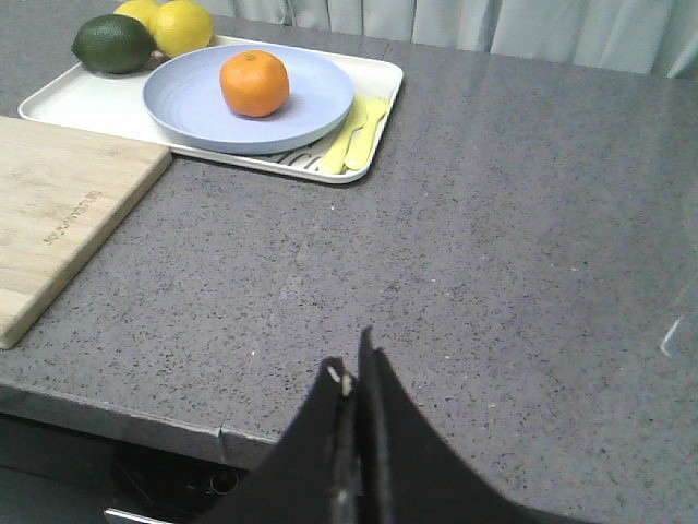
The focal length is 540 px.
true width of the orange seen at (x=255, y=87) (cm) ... 6.9
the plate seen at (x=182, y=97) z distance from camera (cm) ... 61.0
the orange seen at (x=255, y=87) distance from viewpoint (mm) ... 548
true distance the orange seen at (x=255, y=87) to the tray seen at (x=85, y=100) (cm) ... 20.5
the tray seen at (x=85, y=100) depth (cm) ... 60.3
